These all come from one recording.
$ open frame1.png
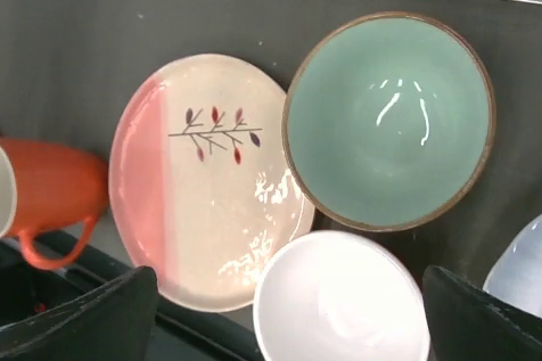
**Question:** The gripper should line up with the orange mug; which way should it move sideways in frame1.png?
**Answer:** Left.

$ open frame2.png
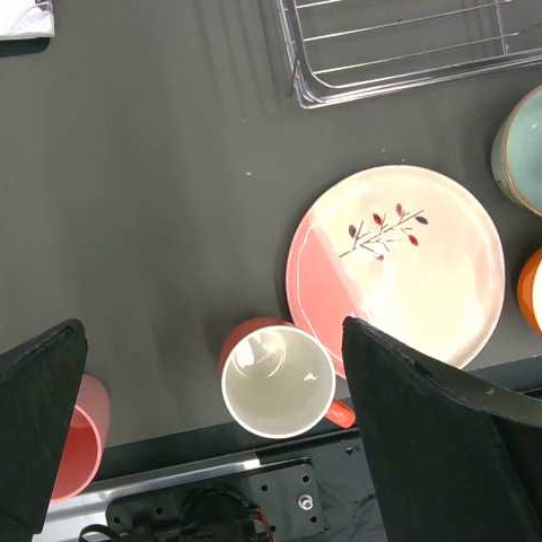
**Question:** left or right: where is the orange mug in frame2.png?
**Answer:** Right.

